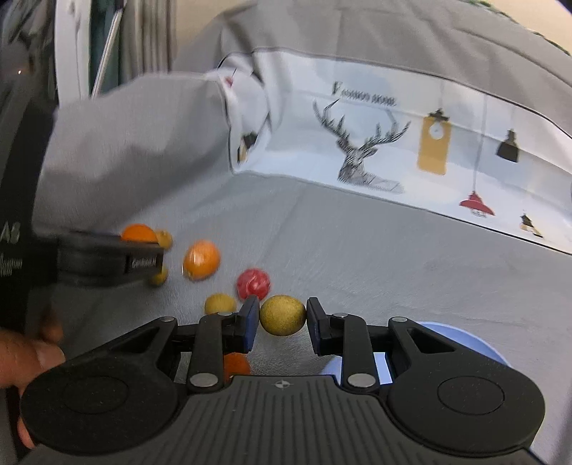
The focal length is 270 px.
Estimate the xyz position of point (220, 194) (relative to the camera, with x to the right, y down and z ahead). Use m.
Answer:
(-0.098, -0.072, 0.404)

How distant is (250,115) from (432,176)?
0.372 m

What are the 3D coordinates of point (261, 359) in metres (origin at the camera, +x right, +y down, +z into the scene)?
(-0.018, 0.096, 0.202)

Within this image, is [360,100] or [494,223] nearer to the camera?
[494,223]

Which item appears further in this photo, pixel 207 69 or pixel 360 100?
pixel 207 69

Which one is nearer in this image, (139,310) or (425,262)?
(139,310)

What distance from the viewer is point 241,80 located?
1.435ft

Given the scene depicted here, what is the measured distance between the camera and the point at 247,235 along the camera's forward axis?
327mm

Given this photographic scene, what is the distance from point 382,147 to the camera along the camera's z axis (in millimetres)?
486

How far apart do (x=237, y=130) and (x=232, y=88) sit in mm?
78

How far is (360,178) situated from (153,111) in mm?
362

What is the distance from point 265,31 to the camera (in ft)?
1.464

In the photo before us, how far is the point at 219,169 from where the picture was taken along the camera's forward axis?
0.438m

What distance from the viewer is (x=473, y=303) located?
0.246 meters

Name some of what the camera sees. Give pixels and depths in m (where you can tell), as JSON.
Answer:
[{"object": "light blue bowl", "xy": [461, 340]}, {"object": "red fruit", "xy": [253, 283], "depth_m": 0.238}, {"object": "blurred orange fruit", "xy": [201, 259], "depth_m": 0.255}, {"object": "mandarin", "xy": [139, 233]}, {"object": "small yellow fruit", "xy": [220, 303], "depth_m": 0.222}, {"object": "yellow-green fruit", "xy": [282, 315], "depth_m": 0.131}]

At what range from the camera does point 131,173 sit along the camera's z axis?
254 millimetres

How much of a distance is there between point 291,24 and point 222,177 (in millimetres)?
375

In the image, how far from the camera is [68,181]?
18.1 centimetres
